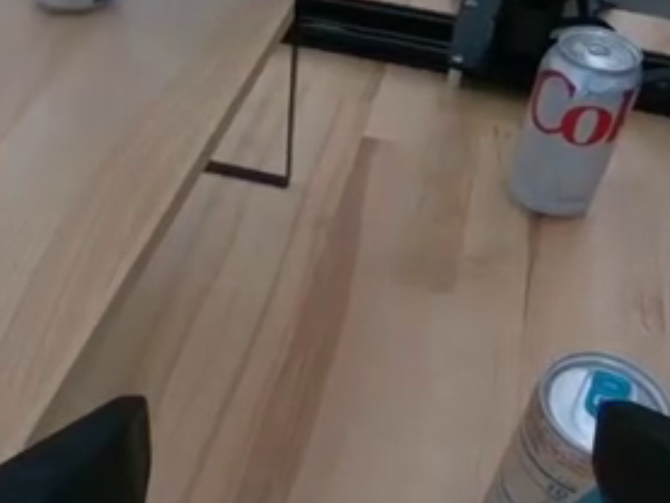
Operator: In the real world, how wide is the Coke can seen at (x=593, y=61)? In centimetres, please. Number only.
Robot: 6.2
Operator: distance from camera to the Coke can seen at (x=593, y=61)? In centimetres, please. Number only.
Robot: 49.3
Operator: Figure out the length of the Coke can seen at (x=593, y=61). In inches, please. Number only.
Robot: 5.1
